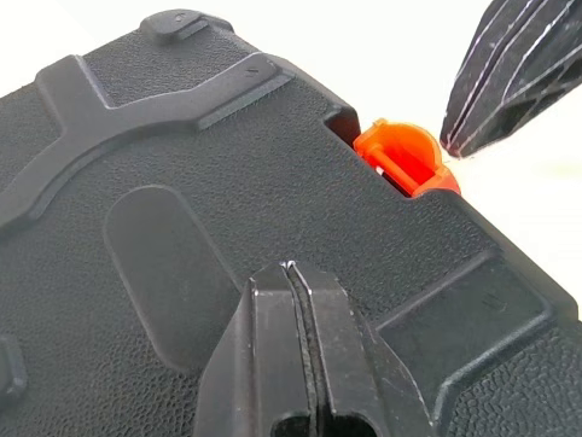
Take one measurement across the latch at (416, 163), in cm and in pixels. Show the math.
True size ≈ 2.8 cm
Opposite edges: (371, 125), (448, 190)
Size in pixels = sqrt((448 - 371)^2 + (190 - 125)^2) = 101 px
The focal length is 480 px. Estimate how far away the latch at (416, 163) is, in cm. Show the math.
Depth = focal length * true size / size in pixels = 480 * 2.8 / 101 = 13.3 cm
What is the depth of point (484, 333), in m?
0.099
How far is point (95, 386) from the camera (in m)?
0.109
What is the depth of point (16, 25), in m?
0.339
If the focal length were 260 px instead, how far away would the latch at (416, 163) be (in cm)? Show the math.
Depth = focal length * true size / size in pixels = 260 * 2.8 / 101 = 7.2 cm
